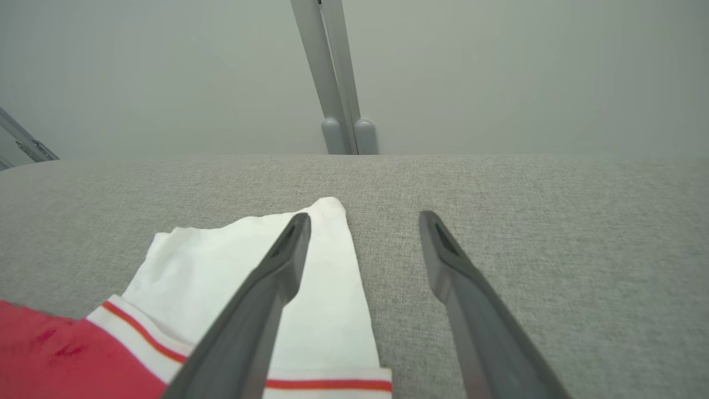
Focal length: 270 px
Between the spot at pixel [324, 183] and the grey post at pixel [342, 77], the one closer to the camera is the spot at pixel [324, 183].
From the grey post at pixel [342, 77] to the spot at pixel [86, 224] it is 39 centimetres.
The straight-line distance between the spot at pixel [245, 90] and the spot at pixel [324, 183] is 39 centimetres.
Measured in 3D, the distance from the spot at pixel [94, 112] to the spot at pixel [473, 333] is 91 centimetres.
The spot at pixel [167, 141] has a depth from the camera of 67 centimetres.
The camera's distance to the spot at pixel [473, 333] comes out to 7 centimetres.
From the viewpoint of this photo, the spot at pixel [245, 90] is 52 centimetres away.
